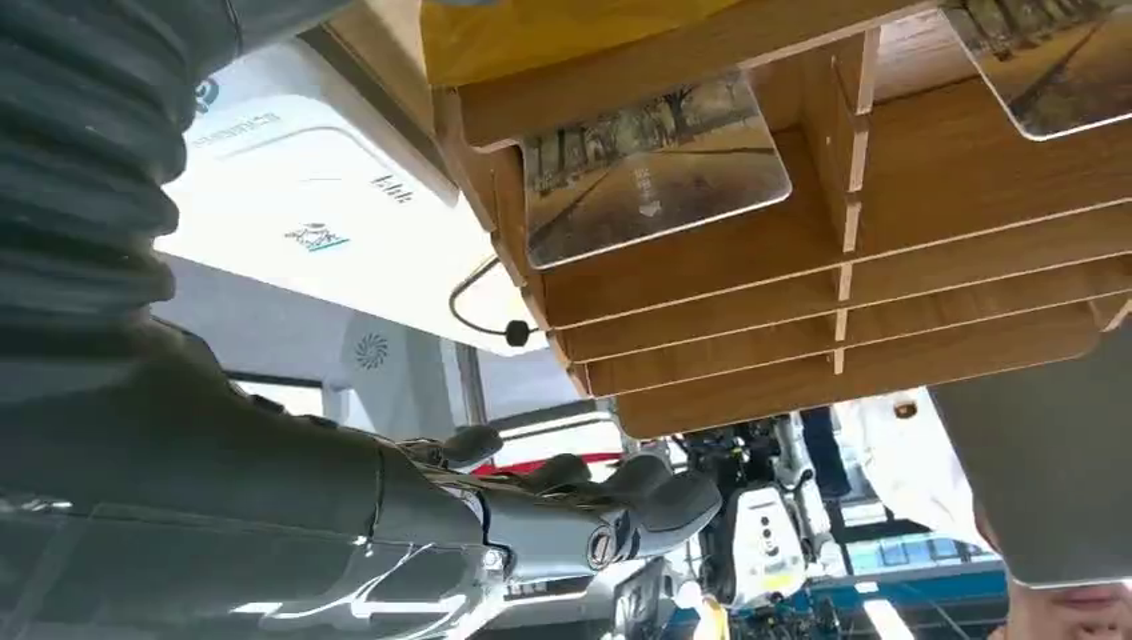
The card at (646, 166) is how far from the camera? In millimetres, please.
130
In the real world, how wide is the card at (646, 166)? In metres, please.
0.056
